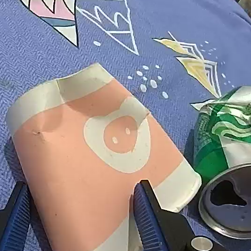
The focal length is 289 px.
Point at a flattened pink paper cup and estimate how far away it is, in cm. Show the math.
Pixel: (90, 162)
Opposite edges: (73, 73), (140, 250)
Span in pixels = √((140 - 73)² + (250 - 73)²) = 189 px
Actual span ≈ 8.0 cm
Distance = focal length × actual span / span in pixels = 289 × 8.0 / 189 = 12.2 cm
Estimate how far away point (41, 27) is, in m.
0.209
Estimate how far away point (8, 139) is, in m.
0.142
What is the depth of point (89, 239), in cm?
10.4
